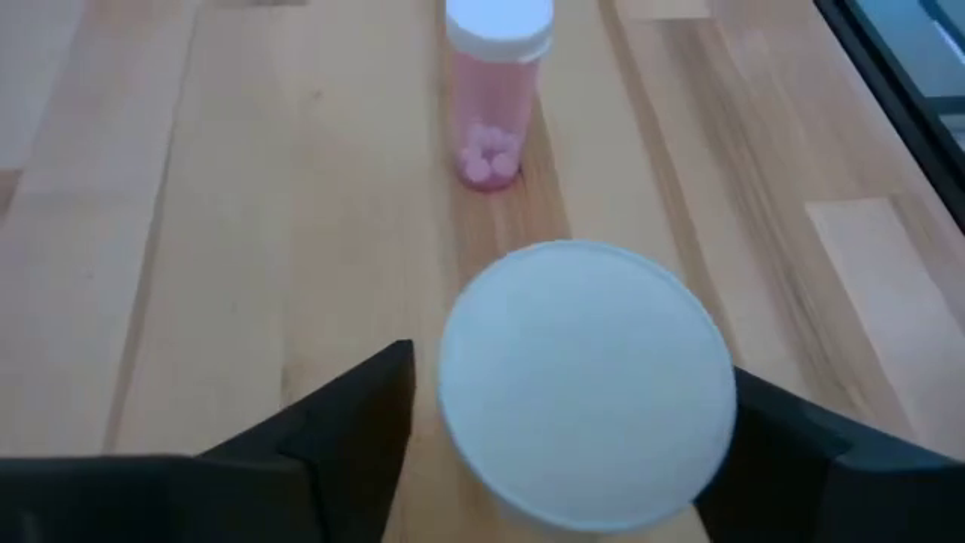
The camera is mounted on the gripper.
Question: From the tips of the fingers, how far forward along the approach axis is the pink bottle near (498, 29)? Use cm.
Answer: 2.9 centimeters

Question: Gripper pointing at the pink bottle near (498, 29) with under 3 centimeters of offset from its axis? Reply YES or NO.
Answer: NO

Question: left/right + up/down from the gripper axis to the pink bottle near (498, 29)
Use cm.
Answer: left: 0.8 centimeters / up: 7.1 centimeters

